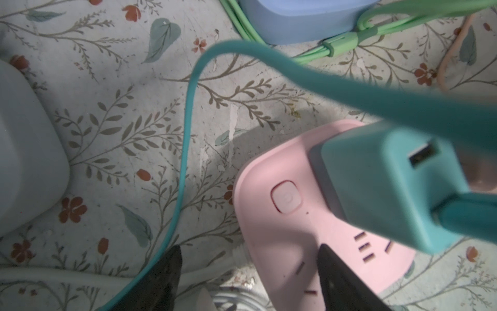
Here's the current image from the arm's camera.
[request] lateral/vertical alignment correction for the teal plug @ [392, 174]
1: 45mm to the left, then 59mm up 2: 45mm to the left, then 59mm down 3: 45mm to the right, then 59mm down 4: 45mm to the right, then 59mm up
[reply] 4: 45mm to the right, then 59mm up
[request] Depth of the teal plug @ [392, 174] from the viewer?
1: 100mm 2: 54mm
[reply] 2: 54mm
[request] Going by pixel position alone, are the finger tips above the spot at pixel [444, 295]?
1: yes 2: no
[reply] 1: yes
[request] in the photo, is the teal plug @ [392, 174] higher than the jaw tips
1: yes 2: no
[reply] 1: yes
